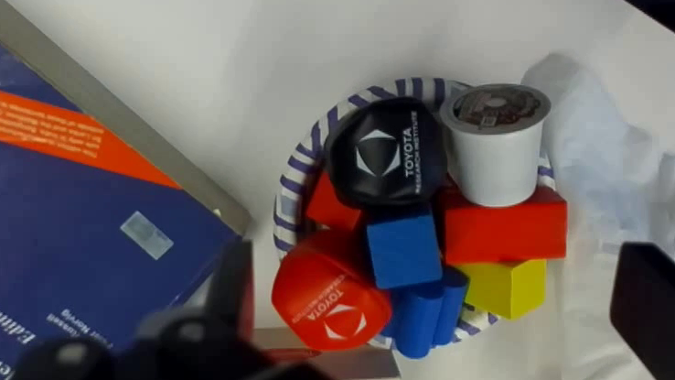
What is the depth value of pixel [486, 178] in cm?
around 32.6 centimeters
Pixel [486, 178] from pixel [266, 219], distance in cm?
around 13.3 centimeters
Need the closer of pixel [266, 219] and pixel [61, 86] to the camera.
pixel [61, 86]
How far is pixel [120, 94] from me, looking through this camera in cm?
around 36.1 centimeters
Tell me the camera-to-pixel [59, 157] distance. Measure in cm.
around 32.0 centimeters
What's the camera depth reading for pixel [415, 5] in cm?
around 36.7 centimeters
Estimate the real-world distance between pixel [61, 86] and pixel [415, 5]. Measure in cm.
around 18.9 centimeters
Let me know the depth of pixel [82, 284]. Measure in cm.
around 34.0 centimeters
